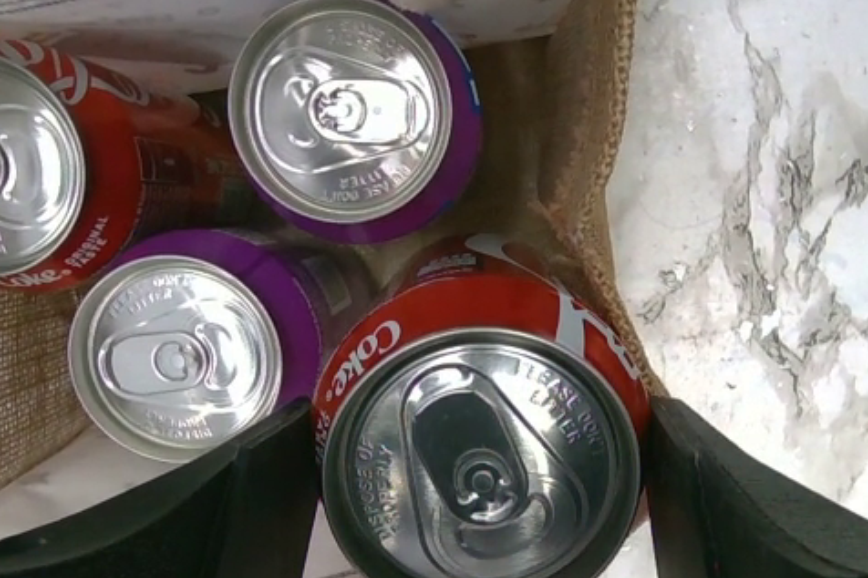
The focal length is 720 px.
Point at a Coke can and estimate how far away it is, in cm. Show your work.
Position in the image: (482, 409)
Opposite edges: (358, 568), (600, 320)
Span in the image = √((600 - 358)² + (568 - 320)²) = 347 px
Actual span ≈ 6.0 cm
Depth = focal length × actual span / span in the image = 720 × 6.0 / 347 = 12.4 cm
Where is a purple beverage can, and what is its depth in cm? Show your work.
Position in the image: (352, 90)
Opposite edges: (240, 154), (471, 77)
Span in the image = √((471 - 240)² + (154 - 77)²) = 243 px
Actual span ≈ 6.0 cm
Depth = focal length × actual span / span in the image = 720 × 6.0 / 243 = 17.8 cm
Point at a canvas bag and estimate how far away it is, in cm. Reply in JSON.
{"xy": [8, 422], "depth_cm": 21.0}
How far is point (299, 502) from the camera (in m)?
0.128
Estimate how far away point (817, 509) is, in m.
0.086
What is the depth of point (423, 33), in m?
0.172
